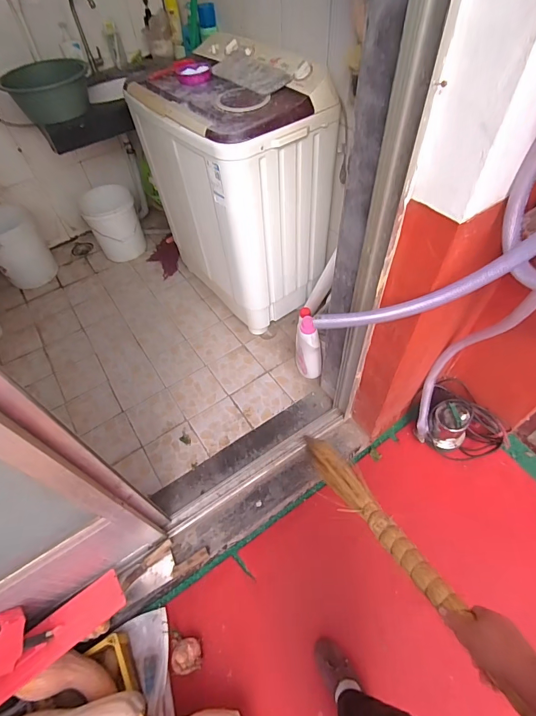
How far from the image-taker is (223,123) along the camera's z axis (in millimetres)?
1114

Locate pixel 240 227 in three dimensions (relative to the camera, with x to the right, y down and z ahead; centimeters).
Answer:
(-9.9, -47.8, 134.3)

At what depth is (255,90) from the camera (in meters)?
1.220

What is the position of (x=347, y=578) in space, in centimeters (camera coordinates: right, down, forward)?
(27.6, 76.2, 126.5)

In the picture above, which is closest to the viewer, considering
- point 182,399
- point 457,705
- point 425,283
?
point 425,283

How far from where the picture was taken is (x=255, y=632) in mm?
1200

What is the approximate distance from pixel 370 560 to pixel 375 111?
1.311m

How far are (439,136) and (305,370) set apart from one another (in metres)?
1.107

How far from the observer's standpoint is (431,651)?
108.1 cm

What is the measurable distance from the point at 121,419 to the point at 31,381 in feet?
2.007

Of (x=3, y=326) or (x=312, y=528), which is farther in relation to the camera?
(x=3, y=326)

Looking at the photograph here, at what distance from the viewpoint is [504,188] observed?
692 mm

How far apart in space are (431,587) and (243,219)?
1185mm

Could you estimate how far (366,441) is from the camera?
1476 mm

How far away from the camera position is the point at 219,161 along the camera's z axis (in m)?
1.141

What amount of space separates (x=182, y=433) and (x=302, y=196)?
1.067m

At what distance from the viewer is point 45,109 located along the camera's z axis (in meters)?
1.652

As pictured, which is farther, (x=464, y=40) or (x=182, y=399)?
(x=182, y=399)

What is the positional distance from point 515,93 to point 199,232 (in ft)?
4.229

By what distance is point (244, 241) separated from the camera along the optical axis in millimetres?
1390

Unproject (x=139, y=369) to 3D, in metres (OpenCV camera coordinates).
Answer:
(-0.640, 0.059, 1.819)

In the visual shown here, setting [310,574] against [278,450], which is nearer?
[310,574]

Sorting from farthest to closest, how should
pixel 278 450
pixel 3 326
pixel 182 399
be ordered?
pixel 3 326 → pixel 182 399 → pixel 278 450
